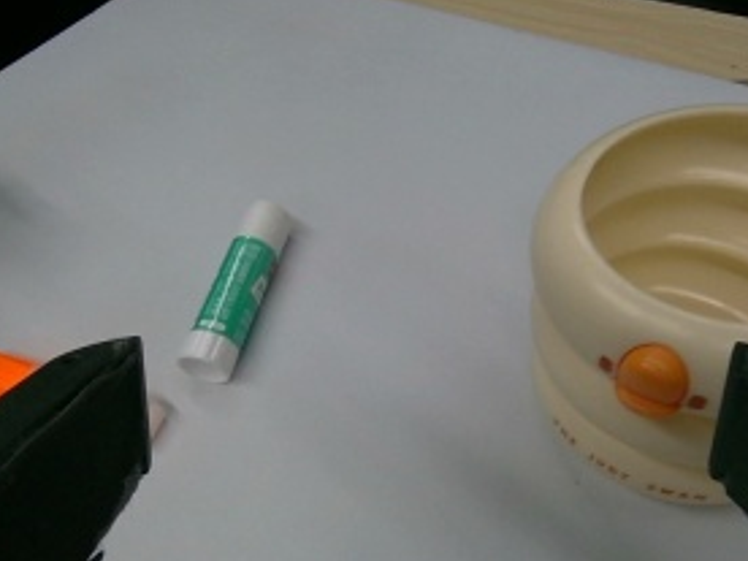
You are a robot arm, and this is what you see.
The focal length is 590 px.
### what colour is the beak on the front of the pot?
The beak is orange.

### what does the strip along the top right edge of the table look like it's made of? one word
Wood

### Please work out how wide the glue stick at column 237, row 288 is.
2.4 centimeters.

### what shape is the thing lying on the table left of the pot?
A cylinder

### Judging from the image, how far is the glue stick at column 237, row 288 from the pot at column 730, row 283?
20.2 centimeters.

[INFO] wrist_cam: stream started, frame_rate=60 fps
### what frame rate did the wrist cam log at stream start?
The wrist cam logged a frame rate of 60 fps.

